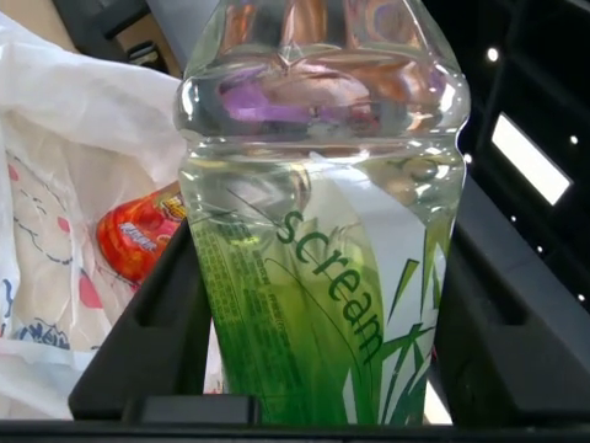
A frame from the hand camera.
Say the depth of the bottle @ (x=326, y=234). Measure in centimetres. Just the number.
7.6
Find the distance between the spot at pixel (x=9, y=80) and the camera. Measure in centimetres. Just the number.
23.9
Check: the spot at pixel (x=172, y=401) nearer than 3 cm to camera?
no
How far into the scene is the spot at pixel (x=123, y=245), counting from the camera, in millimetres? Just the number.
317
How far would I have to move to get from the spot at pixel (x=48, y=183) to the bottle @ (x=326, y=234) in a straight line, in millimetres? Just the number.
293
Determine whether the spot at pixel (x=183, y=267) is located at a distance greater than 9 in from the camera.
no
